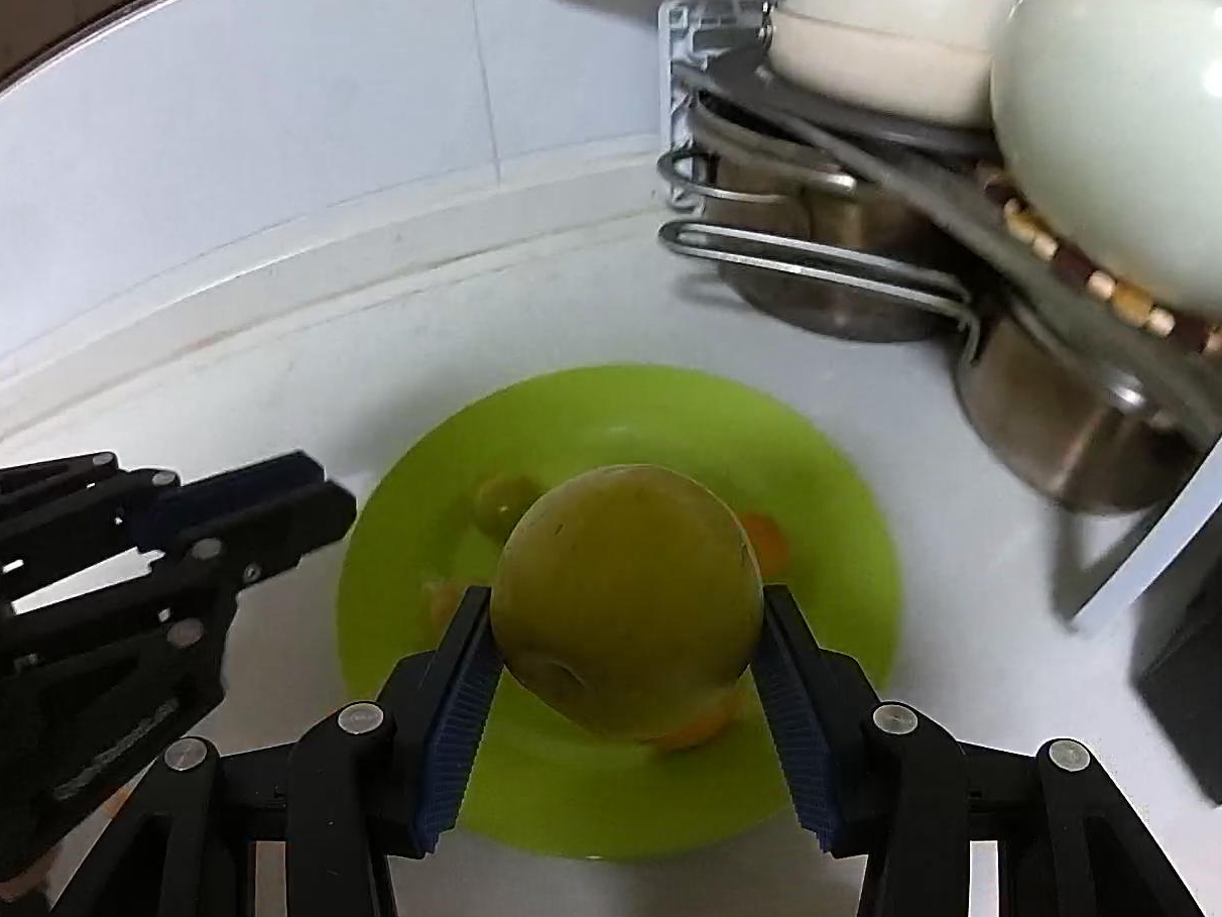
Width across the large yellow-green fruit near (625,609), please.
[A] 1.9 in
[B] 3.1 in
-> [A]
how far away is the green plate near (553,787) from the camera in this shot
[A] 15.6 in
[B] 10.5 in
[C] 7.1 in
[D] 23.2 in
-> [C]
